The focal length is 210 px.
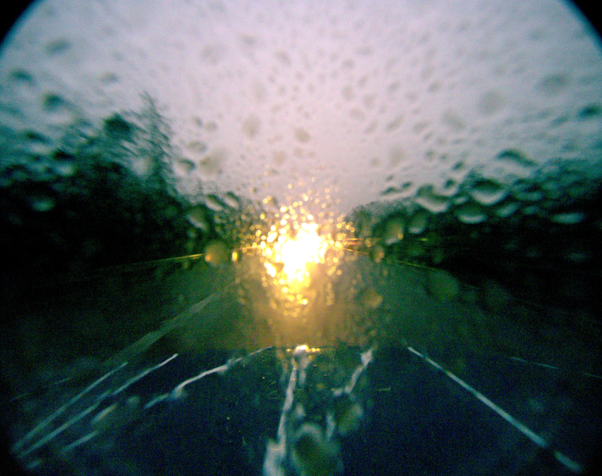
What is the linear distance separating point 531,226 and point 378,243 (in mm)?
27301

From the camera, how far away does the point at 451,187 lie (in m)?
57.5

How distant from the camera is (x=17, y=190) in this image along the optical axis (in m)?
21.5

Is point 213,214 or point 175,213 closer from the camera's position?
point 213,214

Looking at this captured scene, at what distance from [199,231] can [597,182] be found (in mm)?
57481

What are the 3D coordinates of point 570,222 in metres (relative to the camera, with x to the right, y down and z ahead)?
(33.80, -2.29, 26.66)

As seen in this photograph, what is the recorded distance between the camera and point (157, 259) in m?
16.1

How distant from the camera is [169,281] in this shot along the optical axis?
920 cm

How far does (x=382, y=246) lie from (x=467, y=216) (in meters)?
47.8

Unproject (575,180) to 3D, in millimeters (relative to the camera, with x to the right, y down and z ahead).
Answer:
(44289, -9770, 34283)

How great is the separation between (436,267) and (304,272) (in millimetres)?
6085

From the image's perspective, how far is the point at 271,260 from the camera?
1705 centimetres

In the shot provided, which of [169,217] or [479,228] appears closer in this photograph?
[169,217]

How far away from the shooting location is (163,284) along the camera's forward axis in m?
8.68

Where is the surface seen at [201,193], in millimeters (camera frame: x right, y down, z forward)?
(-36837, -17290, 77345)

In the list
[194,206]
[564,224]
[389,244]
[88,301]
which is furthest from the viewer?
[564,224]

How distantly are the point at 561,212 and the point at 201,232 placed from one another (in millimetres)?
45590

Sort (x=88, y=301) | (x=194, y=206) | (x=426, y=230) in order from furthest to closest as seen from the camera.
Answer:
(x=426, y=230)
(x=194, y=206)
(x=88, y=301)

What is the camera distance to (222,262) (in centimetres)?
1638

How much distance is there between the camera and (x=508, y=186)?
47.4m

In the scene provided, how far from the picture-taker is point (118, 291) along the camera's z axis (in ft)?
24.6

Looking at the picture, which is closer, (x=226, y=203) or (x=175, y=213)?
(x=175, y=213)

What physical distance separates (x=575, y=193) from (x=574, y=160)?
3833 cm
